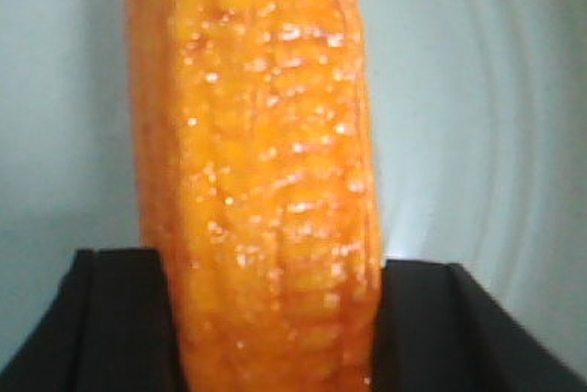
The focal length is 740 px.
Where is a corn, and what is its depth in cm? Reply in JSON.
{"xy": [251, 138], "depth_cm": 10.1}
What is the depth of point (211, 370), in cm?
9.9
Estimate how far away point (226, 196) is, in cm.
9.9
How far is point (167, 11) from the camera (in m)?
0.105
